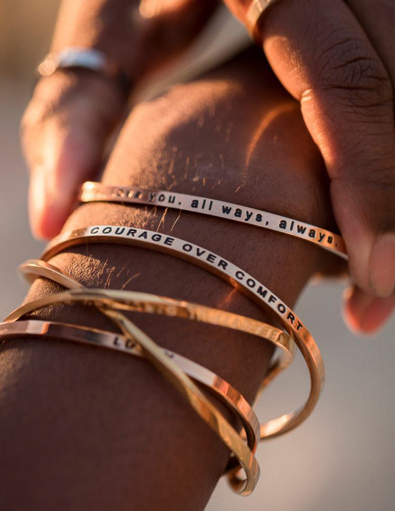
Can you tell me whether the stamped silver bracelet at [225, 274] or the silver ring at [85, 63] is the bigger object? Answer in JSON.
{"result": "stamped silver bracelet"}
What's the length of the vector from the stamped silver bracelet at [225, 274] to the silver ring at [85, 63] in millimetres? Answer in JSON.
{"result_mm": 113}
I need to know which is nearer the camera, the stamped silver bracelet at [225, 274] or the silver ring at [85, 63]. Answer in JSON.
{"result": "stamped silver bracelet"}
